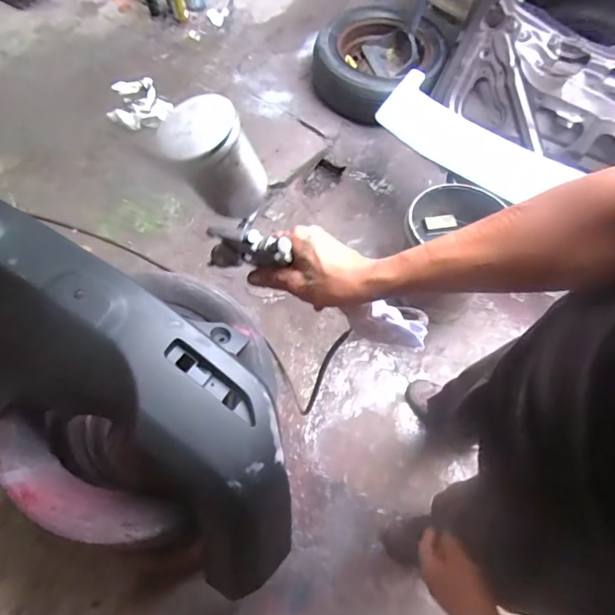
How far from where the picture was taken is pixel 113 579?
1.127 m

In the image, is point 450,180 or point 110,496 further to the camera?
point 450,180

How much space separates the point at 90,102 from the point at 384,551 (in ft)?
6.996

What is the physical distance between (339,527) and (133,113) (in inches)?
68.21

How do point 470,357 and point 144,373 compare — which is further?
point 470,357

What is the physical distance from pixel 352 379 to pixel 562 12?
1369mm

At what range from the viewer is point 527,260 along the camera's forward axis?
1.249 ft

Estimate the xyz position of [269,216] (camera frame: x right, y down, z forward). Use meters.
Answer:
(-0.148, -0.355, 1.755)

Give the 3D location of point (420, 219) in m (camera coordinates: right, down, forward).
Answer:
(0.357, -0.277, 1.432)

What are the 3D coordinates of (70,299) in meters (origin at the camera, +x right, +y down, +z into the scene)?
(-0.393, -0.013, 0.750)

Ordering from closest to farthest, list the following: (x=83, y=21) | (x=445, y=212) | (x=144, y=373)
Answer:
(x=144, y=373) → (x=445, y=212) → (x=83, y=21)

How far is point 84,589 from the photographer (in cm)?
111.9

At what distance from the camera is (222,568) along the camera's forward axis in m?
0.893

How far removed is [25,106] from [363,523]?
2.251 meters

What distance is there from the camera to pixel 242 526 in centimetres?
85.3

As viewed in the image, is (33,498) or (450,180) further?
(450,180)

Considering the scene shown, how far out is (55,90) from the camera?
212.1 cm

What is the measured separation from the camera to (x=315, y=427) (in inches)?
53.12

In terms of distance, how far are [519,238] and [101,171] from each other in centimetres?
189.0

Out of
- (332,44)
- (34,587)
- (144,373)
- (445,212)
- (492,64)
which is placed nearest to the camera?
(144,373)

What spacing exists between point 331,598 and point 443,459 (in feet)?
1.527

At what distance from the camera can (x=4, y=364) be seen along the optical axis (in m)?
0.898

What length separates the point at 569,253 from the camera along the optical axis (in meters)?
0.364
